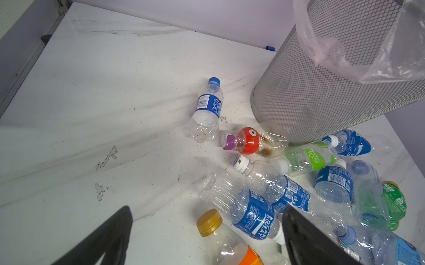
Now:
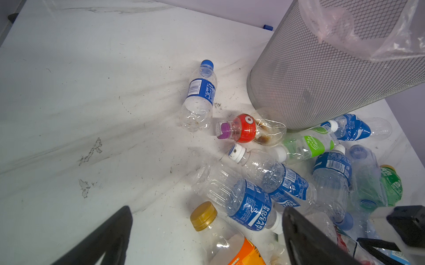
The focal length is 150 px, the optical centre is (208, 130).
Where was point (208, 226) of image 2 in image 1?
[214, 232]
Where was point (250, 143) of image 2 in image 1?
[254, 154]
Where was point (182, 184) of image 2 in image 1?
[189, 192]
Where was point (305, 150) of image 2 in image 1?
[306, 163]
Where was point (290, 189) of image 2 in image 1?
[292, 200]
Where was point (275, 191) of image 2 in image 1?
[278, 202]
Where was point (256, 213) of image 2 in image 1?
[259, 222]
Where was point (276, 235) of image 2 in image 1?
[279, 246]
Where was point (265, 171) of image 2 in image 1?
[268, 181]
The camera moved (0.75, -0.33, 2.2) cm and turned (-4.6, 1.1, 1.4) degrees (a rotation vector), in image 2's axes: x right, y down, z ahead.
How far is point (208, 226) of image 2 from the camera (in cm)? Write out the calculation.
In image 1: (214, 232)
Lens distortion: small, but non-square pixels can throw off triangulation
Depth by eye ≈ 22.6 cm
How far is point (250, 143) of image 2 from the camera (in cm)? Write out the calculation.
In image 1: (254, 154)
Lens distortion: small
Without the rotation = (254, 154) rotated by (4.6, -1.1, -1.4) degrees = (251, 141)
Parallax in y = 141 − 143 = -2 px, too small to triangulate
Depth by eye ≈ 33.3 cm
